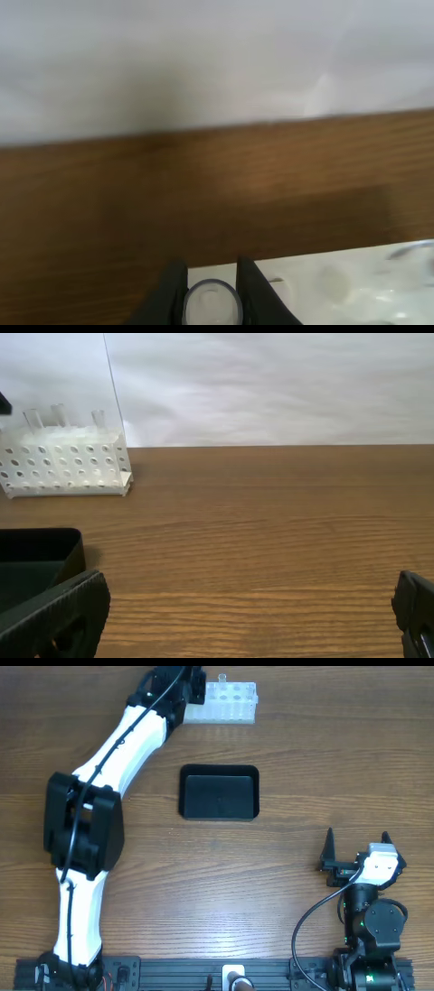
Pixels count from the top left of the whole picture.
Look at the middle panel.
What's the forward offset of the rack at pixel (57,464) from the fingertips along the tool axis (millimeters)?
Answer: 294mm
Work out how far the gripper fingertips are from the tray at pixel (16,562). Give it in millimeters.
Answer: 352mm
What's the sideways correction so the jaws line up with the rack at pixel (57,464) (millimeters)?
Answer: left 300mm
